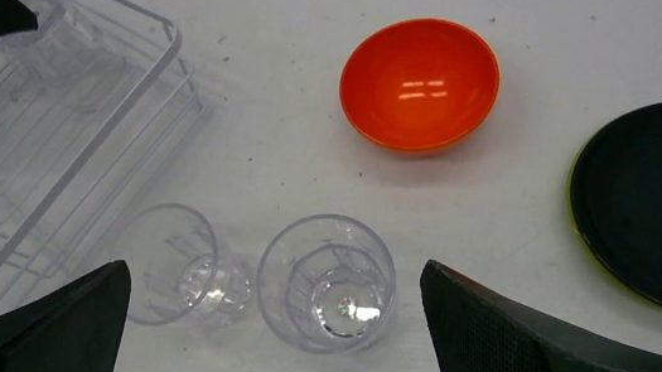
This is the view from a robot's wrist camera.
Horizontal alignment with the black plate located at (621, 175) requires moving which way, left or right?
Right

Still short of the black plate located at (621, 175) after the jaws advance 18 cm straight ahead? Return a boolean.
False

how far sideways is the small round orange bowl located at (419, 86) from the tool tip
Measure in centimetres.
Right by 11 cm

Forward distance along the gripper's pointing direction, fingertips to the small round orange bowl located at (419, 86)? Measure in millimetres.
Approximately 234 mm

